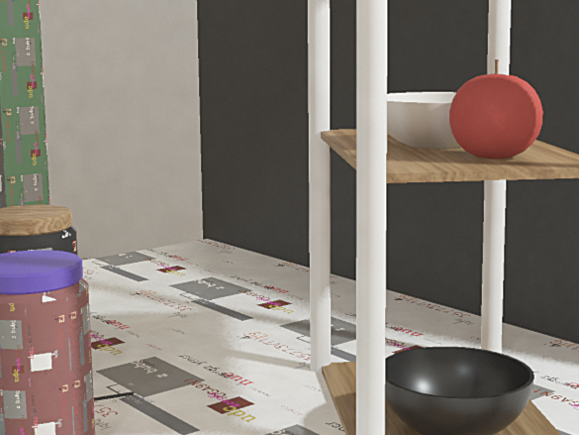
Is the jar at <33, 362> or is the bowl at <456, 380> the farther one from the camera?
The bowl, I'd say.
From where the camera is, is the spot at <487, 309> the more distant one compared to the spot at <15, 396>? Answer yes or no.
Yes
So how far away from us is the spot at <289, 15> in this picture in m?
It's about 1.314m away.
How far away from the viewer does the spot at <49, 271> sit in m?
I'd estimate 0.721m.
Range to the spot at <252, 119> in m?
Maybe 1.403m.
